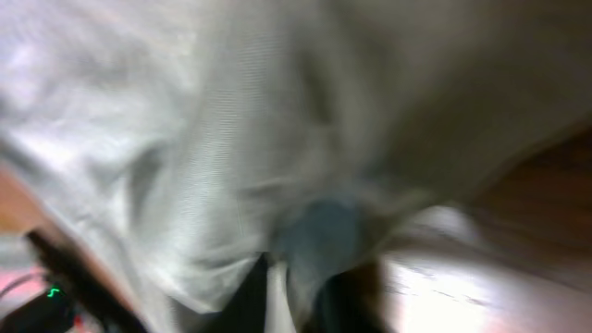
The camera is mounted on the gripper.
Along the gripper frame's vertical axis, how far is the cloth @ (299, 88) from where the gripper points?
Up: 0.054 meters
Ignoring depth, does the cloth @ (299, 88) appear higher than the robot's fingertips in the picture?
Yep
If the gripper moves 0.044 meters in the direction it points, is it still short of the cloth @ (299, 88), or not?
Nope
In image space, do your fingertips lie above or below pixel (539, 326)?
Above
